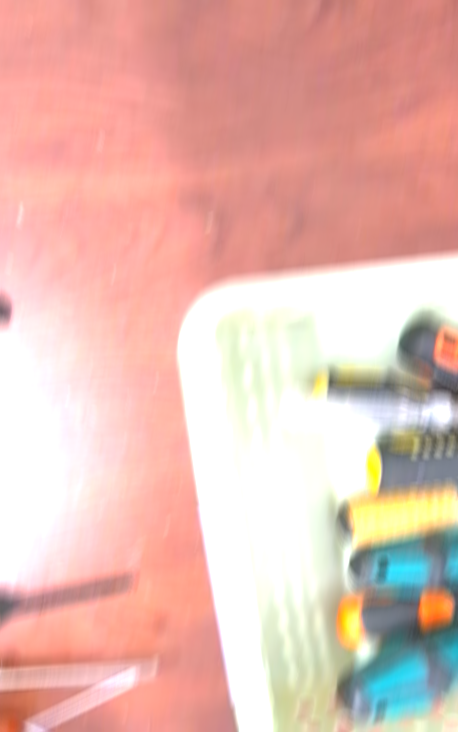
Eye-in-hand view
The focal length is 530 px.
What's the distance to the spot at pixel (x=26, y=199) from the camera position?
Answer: From the lens, the spot at pixel (x=26, y=199) is about 25.5 cm away.
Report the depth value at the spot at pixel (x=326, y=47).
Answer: The spot at pixel (x=326, y=47) has a depth from the camera of 25.9 cm.
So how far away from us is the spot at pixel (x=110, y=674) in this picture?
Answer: In this image, the depth of the spot at pixel (x=110, y=674) is roughly 25.5 cm.
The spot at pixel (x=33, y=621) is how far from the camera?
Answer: Along the camera's viewing axis, the spot at pixel (x=33, y=621) is 25.4 cm out.
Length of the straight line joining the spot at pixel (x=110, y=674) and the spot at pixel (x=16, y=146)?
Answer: The distance from the spot at pixel (x=110, y=674) to the spot at pixel (x=16, y=146) is 24.6 cm.
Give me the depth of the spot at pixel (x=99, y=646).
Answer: In this image, the depth of the spot at pixel (x=99, y=646) is roughly 25.5 cm.
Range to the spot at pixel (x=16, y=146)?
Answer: The spot at pixel (x=16, y=146) is at a depth of 25.5 cm.
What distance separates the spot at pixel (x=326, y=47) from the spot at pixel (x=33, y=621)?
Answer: The Euclidean distance from the spot at pixel (x=326, y=47) to the spot at pixel (x=33, y=621) measures 29.3 cm.
